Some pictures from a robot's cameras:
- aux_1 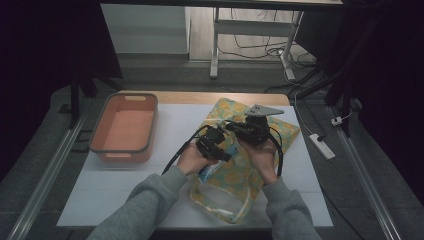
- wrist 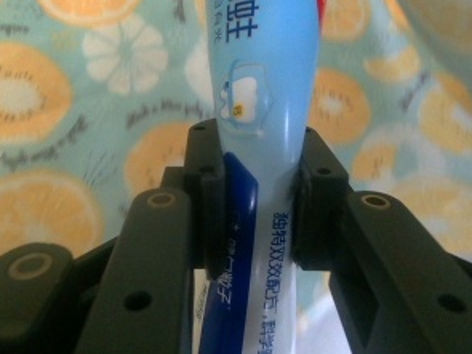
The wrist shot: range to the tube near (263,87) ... 0.085 metres
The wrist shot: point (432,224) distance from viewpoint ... 0.191 metres
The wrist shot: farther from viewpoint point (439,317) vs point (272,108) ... point (272,108)
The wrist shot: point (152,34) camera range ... 0.180 metres
